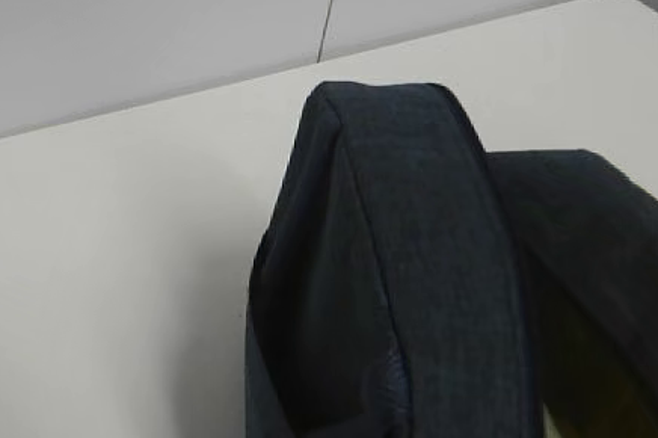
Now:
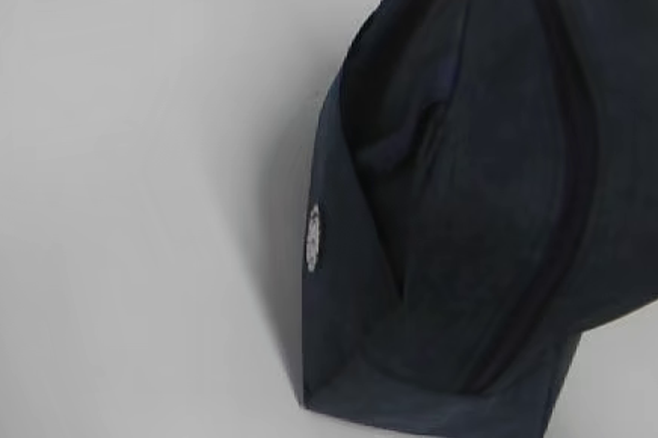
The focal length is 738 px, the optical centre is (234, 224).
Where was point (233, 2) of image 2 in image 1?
[63, 266]
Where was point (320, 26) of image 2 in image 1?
[166, 278]
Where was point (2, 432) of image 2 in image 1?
out of view
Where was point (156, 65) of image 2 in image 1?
out of view
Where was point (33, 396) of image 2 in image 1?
out of view
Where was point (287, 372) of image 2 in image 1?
out of view
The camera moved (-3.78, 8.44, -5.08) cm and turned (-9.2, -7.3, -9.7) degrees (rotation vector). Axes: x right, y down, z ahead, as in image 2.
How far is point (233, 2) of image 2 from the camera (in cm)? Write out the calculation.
In image 1: (63, 266)
Lens distortion: small
Corrected for the turn = (63, 266) rotated by (9.2, 7.3, 9.7) degrees = (164, 127)
Disparity in y = 127 - 2 = 125 px
Pixels from centre = 127 - 224 = -97 px
Depth = (focal length * move down - pixels from centre * move ahead) / disparity = (738 * 8.44 - (-97) * (-5.08)) / 125 = (6228.72 - 492.76) / 125 = 5735.96 / 125 = 45.9 cm
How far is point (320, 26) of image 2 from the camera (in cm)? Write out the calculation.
In image 1: (166, 278)
Lens distortion: small
Corrected for the turn = (166, 278) rotated by (9.2, 7.3, 9.7) degrees = (262, 155)
Disparity in y = 155 - 26 = 129 px
Pixels from centre = 155 - 224 = -69 px
Depth = (focal length * move down - pixels from centre * move ahead) / disparity = (738 * 8.44 - (-69) * (-5.08)) / 129 = (6228.72 - 350.52) / 129 = 5878.2 / 129 = 45.6 cm
